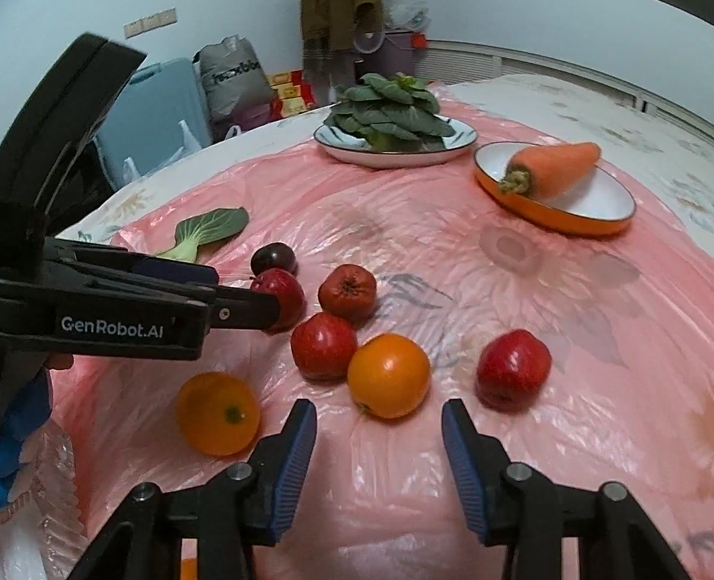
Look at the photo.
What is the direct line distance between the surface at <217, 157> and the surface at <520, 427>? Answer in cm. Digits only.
49.1
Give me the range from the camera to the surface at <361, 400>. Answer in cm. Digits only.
14.0
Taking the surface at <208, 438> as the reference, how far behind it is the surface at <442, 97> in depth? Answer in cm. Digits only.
36.8
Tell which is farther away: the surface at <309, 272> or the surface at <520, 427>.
surface at <309, 272>
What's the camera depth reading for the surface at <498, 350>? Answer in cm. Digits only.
13.5
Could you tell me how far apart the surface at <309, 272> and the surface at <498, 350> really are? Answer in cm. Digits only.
12.4
